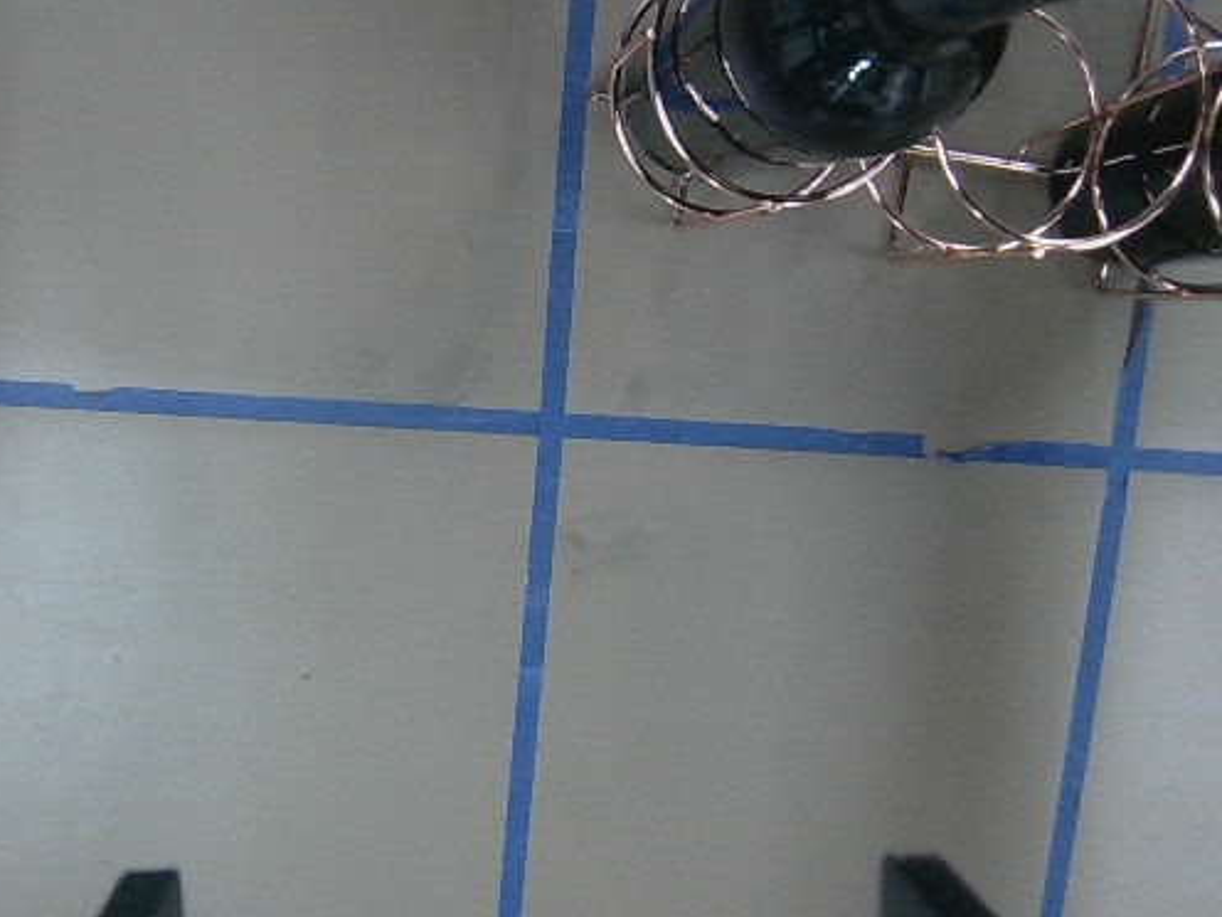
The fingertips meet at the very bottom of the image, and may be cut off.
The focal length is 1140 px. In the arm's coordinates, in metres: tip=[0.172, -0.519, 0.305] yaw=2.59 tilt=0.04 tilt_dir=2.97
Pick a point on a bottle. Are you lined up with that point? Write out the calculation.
Bottle: at (846, 33)
Where the gripper would land: (446, 550)
Gap right in the picture ≈ 0.088 m
Gap up in the picture ≈ 0.148 m
Picture right, in the arm's axes = (cos(yaw), sin(yaw)) = (cos(2.59), sin(2.59)) = (-0.852, 0.524)
Picture up, in the arm's axes = (-sin(yaw), cos(yaw)) = (-0.524, -0.852)
Move = gap right × picture right + gap up × picture up = 0.088 × (-0.852, 0.524) + 0.148 × (-0.524, -0.852) = (-0.153, -0.080) m
Target = tip + move = (0.172, -0.519) + (-0.153, -0.080) = (0.019, -0.599) m
Distance to move = √((-0.153)² + (-0.080)²) = 0.173 m
Lined up (within 0.02 m)? 0.173 ≥ 0.02, so no
